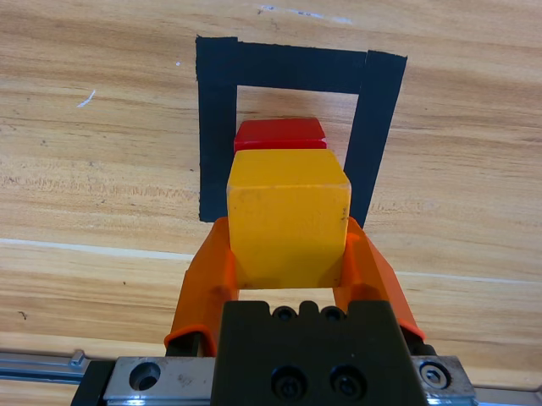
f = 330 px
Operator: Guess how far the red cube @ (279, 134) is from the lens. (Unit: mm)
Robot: The distance between the lens and the red cube @ (279, 134) is 149 mm.
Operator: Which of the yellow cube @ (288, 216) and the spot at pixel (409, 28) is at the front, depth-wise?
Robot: Looking at the yellow cube @ (288, 216) and the spot at pixel (409, 28), the camera sits closer to the yellow cube @ (288, 216).
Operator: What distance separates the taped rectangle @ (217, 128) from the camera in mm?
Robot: From the viewpoint of this photo, the taped rectangle @ (217, 128) is 179 mm away.
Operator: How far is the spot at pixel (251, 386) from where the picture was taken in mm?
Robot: From the viewpoint of this photo, the spot at pixel (251, 386) is 60 mm away.
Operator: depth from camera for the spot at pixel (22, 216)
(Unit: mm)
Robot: The spot at pixel (22, 216) sits 209 mm from the camera.
